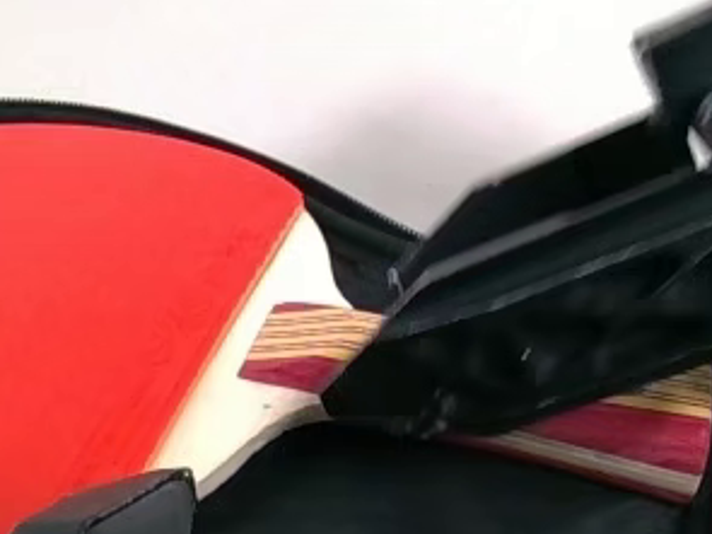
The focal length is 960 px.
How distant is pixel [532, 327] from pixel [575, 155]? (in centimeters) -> approximately 6.1 cm
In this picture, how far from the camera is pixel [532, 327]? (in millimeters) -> approximately 141 mm
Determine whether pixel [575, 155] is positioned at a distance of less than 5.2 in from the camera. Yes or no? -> no
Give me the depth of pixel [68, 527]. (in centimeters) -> approximately 7.9 cm
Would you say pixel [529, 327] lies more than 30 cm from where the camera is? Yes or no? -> no
